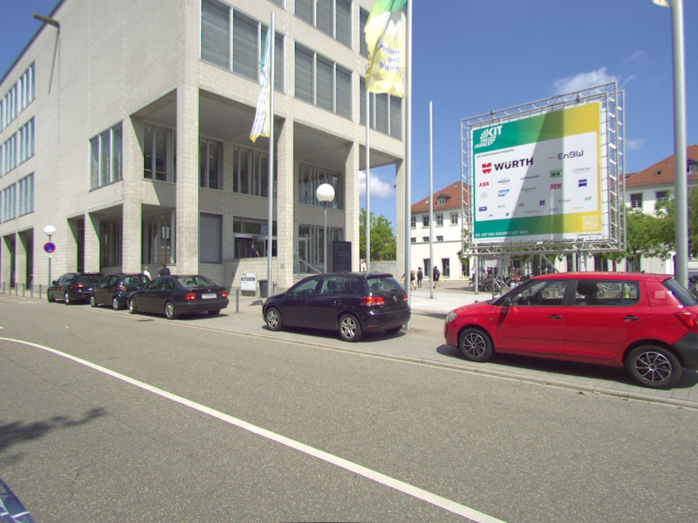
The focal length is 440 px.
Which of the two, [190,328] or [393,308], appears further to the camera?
[190,328]

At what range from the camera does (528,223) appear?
10.7 meters

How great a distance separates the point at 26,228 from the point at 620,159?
1536 inches

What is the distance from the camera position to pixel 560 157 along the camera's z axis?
10.3m

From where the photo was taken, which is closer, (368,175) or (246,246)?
(368,175)

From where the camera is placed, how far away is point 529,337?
6.87 meters

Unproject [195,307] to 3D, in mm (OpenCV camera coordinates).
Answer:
(-4800, 1377, 13395)

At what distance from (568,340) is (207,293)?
34.6 ft

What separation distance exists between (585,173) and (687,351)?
5281mm

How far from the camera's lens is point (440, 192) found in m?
75.5

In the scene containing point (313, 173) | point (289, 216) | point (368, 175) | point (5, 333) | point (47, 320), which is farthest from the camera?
point (313, 173)

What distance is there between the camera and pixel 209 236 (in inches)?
976

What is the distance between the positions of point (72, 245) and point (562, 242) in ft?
92.9

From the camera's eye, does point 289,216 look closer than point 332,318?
No

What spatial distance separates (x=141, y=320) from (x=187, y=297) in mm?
2245

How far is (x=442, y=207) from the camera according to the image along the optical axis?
231ft

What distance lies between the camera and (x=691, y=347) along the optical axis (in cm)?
571

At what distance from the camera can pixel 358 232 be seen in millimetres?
26155

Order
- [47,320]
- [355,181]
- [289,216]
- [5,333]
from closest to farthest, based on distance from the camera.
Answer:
[5,333] < [47,320] < [289,216] < [355,181]

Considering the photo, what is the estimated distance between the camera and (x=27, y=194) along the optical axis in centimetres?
3480

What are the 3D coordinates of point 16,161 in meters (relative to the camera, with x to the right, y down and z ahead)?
(-29.46, -8.61, 37.22)

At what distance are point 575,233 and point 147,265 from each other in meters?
23.1

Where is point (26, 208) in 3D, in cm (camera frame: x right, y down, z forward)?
(-2656, -421, 3472)
